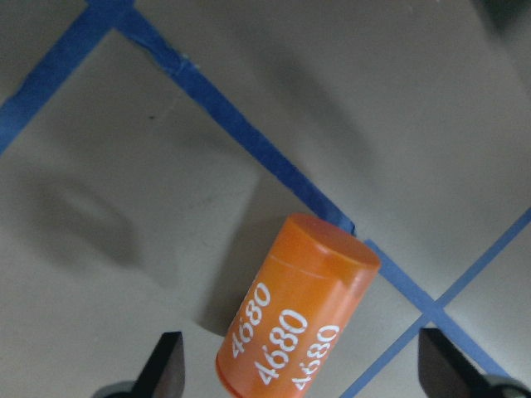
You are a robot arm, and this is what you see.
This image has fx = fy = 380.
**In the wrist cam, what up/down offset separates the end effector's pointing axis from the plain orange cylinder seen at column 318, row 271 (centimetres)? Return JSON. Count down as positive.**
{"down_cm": -3}

